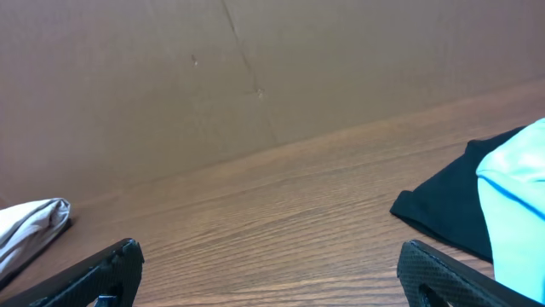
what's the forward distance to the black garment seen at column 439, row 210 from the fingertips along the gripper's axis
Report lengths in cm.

19.5 centimeters from the fingertips.

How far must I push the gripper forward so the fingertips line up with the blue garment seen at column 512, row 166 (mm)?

213 millimeters forward.

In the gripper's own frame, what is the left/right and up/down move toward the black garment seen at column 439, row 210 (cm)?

It's 19.8 centimeters to the right and 12.4 centimeters down in the gripper's frame.

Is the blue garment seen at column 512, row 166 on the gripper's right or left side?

Easy: right.

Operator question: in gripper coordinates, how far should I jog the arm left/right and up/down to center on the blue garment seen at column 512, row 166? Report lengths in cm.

Aligning the claw with the blue garment seen at column 512, row 166 in the end effector's frame takes 28.0 centimeters to the right and 7.6 centimeters down.

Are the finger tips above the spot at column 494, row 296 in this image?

Yes.

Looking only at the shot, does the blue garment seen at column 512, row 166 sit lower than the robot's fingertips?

No.

